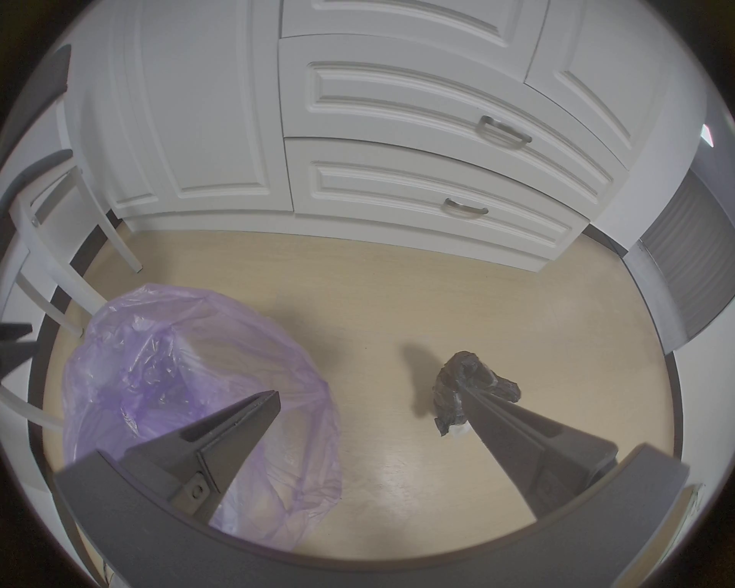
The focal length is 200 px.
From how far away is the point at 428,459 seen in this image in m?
0.27

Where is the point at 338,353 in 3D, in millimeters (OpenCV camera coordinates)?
(-54, 112, 367)

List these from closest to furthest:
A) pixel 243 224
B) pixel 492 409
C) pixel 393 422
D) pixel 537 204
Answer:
1. pixel 492 409
2. pixel 393 422
3. pixel 537 204
4. pixel 243 224

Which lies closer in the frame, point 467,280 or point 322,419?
point 322,419

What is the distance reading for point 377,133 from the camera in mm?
291

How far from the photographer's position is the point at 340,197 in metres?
0.41

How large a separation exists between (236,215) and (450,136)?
54.2 centimetres

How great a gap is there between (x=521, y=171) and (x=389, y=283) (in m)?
0.38

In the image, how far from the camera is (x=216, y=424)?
50mm

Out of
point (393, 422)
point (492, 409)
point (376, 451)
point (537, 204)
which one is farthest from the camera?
point (537, 204)

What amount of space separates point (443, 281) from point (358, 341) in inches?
10.70

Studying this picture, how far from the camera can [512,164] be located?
29.5 centimetres

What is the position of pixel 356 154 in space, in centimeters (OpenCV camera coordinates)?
(-2.0, -26.6, 33.1)

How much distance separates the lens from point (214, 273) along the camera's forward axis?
42.8 cm

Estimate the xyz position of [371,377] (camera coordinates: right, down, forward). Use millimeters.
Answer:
(9, 152, 348)

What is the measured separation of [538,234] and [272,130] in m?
0.68

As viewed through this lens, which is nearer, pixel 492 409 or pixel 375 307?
pixel 492 409

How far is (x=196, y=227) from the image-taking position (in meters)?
0.49

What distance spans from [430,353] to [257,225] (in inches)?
21.53

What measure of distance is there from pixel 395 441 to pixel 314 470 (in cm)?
14.3

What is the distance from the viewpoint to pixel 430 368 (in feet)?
1.21

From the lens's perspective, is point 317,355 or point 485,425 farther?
point 317,355

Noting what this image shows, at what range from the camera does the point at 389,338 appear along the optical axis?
0.39 meters
